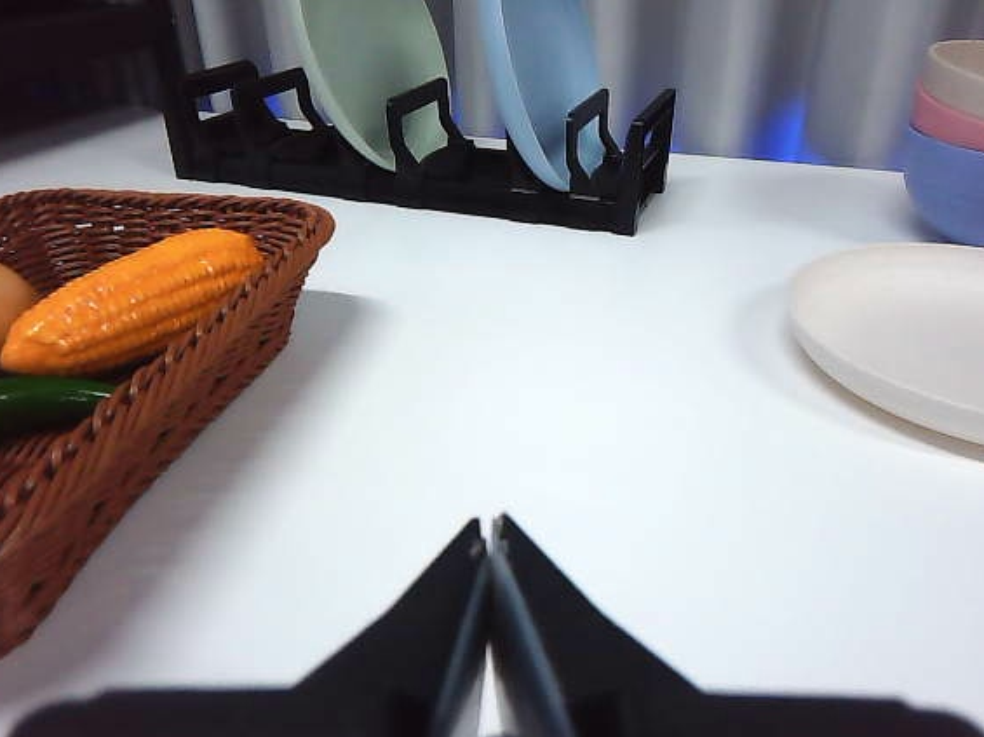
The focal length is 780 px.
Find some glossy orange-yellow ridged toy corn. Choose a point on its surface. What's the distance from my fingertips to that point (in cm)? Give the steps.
Where the fingertips would meet: pixel (497, 575), depth: about 12.3 cm
Glossy orange-yellow ridged toy corn: pixel (133, 298), depth: about 33.2 cm
Forward = object depth - fingertip depth = 33.2 - 12.3 = 20.9 cm
Right of the fingertips: about -15.2 cm
Down from the fingertips: about -6.7 cm
Total distance = sqrt(forward^2 + right^2 + down^2) = sqrt(20.9^2 + (-15.2)^2 + (-6.7)^2) = 26.7 cm
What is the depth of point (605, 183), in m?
0.559
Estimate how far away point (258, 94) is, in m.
0.656
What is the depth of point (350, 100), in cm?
57.9
